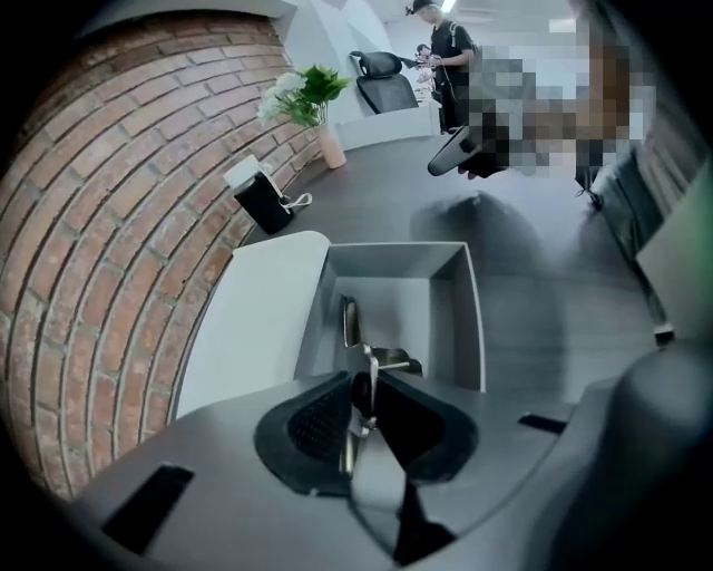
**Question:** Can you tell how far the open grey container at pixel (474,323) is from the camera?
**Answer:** Maybe 0.102 metres.

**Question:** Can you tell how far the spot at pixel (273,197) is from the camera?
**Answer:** Maybe 0.287 metres.

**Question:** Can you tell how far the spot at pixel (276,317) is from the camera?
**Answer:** Maybe 0.127 metres.

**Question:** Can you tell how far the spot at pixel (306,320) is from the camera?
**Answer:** Maybe 0.125 metres.

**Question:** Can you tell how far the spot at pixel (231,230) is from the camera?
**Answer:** Maybe 0.345 metres.

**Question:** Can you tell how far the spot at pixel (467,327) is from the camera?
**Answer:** Maybe 0.113 metres.

